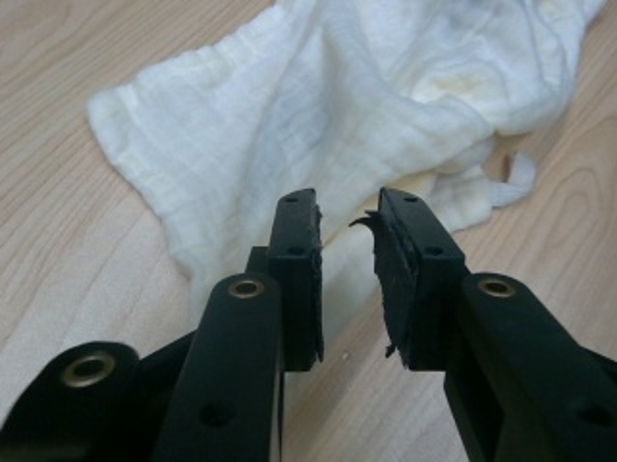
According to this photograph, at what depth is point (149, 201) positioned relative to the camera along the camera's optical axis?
15.9cm

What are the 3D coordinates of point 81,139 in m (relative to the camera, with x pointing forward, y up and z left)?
(0.169, 0.037, 0.091)

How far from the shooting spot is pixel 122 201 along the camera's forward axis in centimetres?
15.9

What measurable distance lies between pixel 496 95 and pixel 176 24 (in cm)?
14.8

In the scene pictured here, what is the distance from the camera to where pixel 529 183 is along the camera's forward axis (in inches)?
6.78

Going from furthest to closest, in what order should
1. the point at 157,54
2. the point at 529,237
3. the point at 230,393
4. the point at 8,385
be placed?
the point at 157,54, the point at 529,237, the point at 8,385, the point at 230,393

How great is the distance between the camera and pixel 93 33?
19.3 centimetres

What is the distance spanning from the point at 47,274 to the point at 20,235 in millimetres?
19

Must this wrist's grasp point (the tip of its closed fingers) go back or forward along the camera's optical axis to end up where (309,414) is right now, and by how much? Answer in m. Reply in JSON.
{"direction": "forward", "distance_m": 0.021}

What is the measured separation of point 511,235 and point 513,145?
45 mm

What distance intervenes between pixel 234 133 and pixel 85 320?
8.9 centimetres

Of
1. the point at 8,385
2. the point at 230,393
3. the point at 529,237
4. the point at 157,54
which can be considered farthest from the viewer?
the point at 157,54

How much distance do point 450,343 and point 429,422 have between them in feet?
0.235

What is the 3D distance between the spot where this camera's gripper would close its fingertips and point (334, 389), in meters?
0.055

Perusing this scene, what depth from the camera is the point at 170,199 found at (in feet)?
0.525

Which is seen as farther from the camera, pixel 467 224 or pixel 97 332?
pixel 467 224

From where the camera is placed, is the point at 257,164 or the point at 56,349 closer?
the point at 56,349

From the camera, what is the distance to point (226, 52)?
7.57 inches

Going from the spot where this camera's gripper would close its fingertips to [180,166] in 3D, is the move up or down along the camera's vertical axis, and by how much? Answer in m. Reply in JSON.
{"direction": "up", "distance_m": 0.028}

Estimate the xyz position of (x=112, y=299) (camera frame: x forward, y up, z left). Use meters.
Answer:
(0.144, -0.023, 0.067)

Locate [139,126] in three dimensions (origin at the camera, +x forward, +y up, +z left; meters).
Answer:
(0.173, 0.043, 0.069)

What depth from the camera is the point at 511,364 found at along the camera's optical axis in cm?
5.5

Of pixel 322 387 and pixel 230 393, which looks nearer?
pixel 230 393

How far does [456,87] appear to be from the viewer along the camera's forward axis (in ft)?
0.537

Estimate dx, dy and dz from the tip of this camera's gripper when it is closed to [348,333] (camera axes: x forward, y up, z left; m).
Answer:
(0.032, -0.033, -0.001)

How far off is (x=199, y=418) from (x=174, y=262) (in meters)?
0.107

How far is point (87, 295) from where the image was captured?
144 mm
